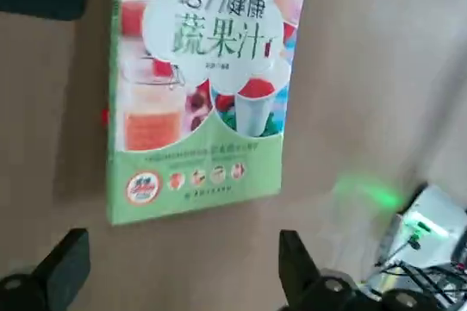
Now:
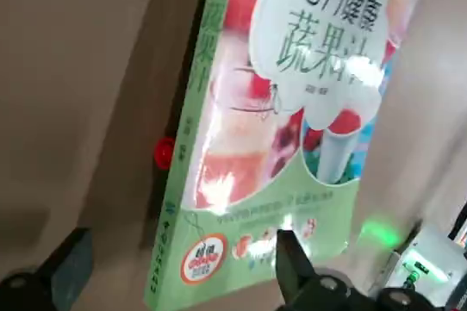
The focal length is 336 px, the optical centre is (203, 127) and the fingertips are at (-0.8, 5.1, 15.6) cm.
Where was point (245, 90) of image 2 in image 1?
[150, 71]
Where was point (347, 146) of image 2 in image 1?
[264, 107]
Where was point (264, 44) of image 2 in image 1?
[156, 39]
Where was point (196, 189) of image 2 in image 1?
[124, 138]
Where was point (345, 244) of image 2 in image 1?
[278, 186]
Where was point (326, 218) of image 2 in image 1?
[254, 164]
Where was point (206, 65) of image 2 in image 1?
[115, 58]
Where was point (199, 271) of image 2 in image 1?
[141, 196]
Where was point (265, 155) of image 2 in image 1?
[180, 114]
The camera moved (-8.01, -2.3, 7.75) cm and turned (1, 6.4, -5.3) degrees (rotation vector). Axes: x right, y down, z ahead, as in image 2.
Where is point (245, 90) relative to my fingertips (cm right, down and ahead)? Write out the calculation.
Same point in image 1: (150, 71)
Lens distortion: small
Without the rotation = (150, 71) rotated by (-1, -6.4, 5.3) degrees = (116, 69)
Parallax in x = 116 - 245 = -129 px
Pixels from centre = 116 - 203 = -87 px
Depth = (focal length × move right - pixels from centre × move ahead) / parallax = (336 × (-8.01) - (-87) × 7.75) / (-129) = (-2691.36 - (-674.25)) / (-129) = -2017.11 / (-129) = 15.6 cm
Right of the camera = (x - centre x) × depth / focal length = (245 - 203) × 15.6 / 336 = 1.9 cm
Down from the camera = (y - centre y) × depth / focal length = (90 - 127) × 15.6 / 336 = -1.7 cm
From the fingertips = (right, down, depth) - fingertips = (1.9, -1.7, 15.6) - (-0.8, 5.1, 15.6) = (2.7, -6.8, 0.0) cm
Between the fingers? no
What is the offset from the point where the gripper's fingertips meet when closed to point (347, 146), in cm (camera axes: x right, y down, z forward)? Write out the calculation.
Same point in image 1: (264, 107)
Lens distortion: small
Without the rotation = (264, 107) rotated by (-1, -6.4, 5.3) degrees = (227, 117)
Parallax in x = 227 - 347 = -120 px
Pixels from centre = 227 - 203 = 24 px
Depth = (focal length × move right - pixels from centre × move ahead) / parallax = (336 × (-8.01) - 24 × 7.75) / (-120) = (-2691.36 - 186) / (-120) = -2877.36 / (-120) = 24.0 cm
Right of the camera = (x - centre x) × depth / focal length = (347 - 203) × 24.0 / 336 = 10.3 cm
Down from the camera = (y - centre y) × depth / focal length = (146 - 127) × 24.0 / 336 = 1.4 cm
From the fingertips = (right, down, depth) - fingertips = (10.3, 1.4, 24.0) - (-0.8, 5.1, 15.6) = (11.1, -3.7, 8.4) cm
Between the fingers? no
